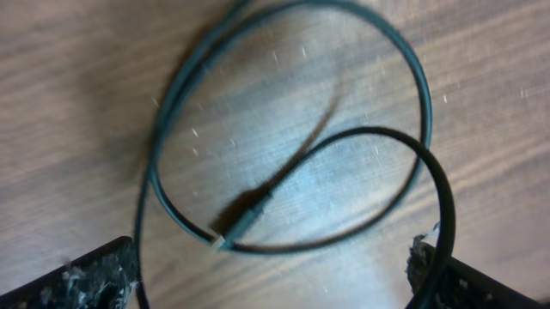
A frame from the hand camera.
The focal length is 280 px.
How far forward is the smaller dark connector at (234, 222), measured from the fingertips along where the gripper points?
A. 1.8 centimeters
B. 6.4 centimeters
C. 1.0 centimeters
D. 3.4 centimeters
B
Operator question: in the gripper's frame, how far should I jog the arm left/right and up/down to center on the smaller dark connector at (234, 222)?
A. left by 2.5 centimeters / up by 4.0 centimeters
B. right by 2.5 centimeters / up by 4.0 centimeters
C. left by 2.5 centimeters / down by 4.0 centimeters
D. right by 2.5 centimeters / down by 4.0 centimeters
C
